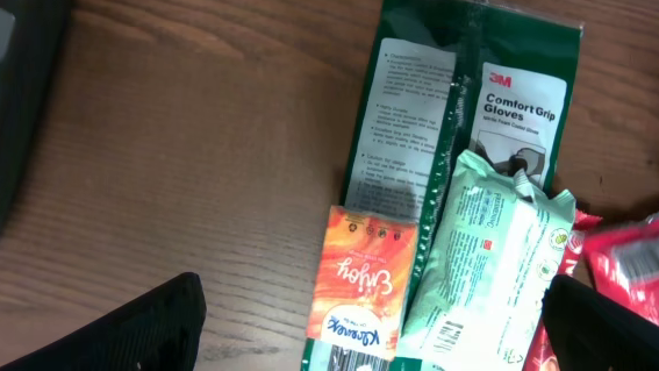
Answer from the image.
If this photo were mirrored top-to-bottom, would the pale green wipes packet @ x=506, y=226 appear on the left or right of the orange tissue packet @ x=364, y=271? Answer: Right.
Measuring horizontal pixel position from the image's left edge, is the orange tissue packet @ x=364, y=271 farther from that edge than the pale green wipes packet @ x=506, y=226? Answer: No.
